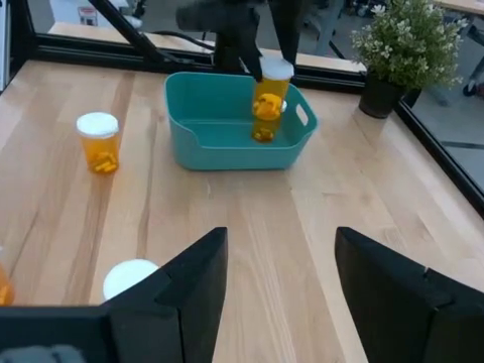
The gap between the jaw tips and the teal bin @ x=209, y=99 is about 42.8cm.
